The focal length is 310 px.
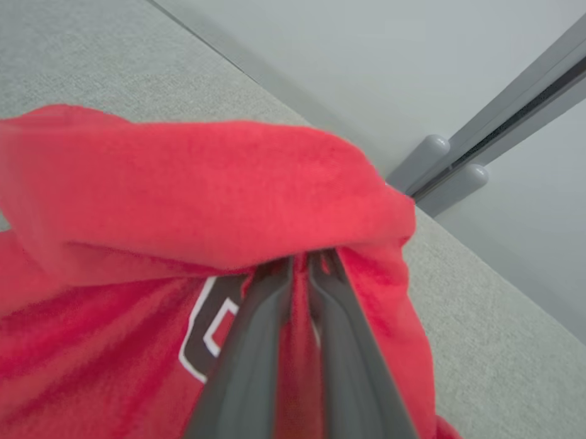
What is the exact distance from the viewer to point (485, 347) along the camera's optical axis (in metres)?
0.22

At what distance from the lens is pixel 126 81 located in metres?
0.23

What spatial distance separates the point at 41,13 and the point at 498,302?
16.65 inches

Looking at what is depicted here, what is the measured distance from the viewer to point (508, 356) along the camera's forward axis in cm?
22.0

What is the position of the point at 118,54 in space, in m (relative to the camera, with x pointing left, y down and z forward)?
(0.140, -0.133, 0.247)

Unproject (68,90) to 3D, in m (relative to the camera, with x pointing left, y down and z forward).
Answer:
(0.157, -0.090, 0.214)

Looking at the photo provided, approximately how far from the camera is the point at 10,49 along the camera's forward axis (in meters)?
0.22

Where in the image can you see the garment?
(185, 176)

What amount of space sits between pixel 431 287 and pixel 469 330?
41 millimetres

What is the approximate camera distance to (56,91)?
0.693ft

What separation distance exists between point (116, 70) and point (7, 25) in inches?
3.44

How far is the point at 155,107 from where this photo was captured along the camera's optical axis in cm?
23.1

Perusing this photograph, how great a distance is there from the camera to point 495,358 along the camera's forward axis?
21.7 cm

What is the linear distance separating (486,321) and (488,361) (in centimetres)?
2.8

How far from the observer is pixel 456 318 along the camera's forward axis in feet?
0.72
